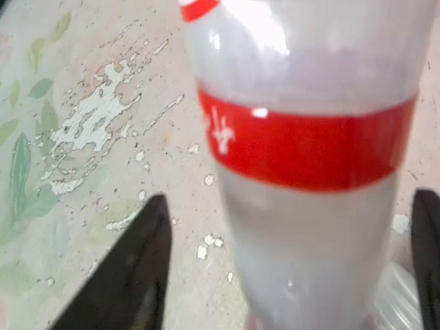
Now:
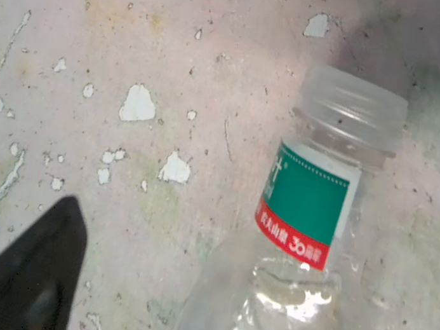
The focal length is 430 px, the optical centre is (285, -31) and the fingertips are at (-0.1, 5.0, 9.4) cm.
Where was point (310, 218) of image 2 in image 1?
out of view
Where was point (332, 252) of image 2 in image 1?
out of view
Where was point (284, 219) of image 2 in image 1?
out of view
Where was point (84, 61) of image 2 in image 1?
[212, 155]
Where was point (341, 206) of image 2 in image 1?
out of view
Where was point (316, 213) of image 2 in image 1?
out of view
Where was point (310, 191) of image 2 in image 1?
out of view
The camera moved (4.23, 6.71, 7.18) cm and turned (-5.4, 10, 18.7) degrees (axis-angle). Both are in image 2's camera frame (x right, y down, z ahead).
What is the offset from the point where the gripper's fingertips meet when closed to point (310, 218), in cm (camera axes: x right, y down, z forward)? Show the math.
Match in image 1: out of view, so can't triangulate
Depth ≈ 14.0 cm
Right of the camera ≈ 0.8 cm
Down from the camera ≈ 7.6 cm
From the fingertips = (right, down, depth) − fingertips = (0.8, 7.6, 14.0) − (-0.1, 5.0, 9.4) = (0.9, 2.6, 4.6) cm
If I closed now, would that point be between the fingertips? no
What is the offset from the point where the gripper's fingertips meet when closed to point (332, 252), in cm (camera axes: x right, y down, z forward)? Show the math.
Match in image 1: out of view, so can't triangulate
Depth ≈ 14.0 cm
Right of the camera ≈ 1.5 cm
Down from the camera ≈ 8.6 cm
From the fingertips = (right, down, depth) − fingertips = (1.5, 8.6, 14.0) − (-0.1, 5.0, 9.4) = (1.6, 3.6, 4.6) cm
If I closed now, would that point be between the fingertips? no
